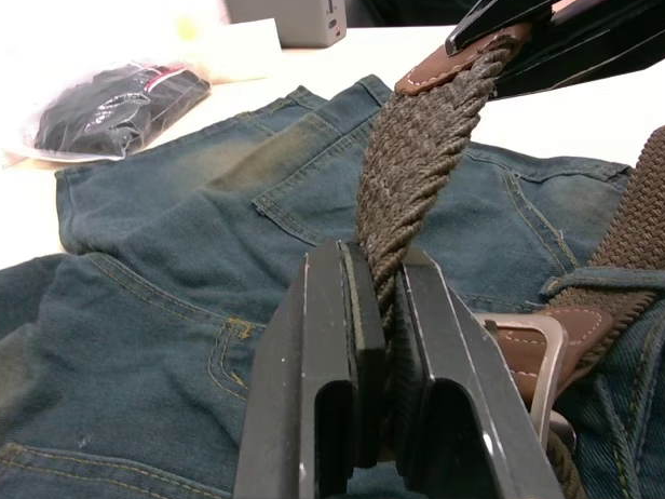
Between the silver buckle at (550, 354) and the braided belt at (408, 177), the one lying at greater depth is the silver buckle.
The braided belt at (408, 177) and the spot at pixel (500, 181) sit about 255 millimetres from each other.
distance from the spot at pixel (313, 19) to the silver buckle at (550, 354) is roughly 663 millimetres
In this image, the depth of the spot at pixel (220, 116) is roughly 504 millimetres.
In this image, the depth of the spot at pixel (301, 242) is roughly 276 millimetres.
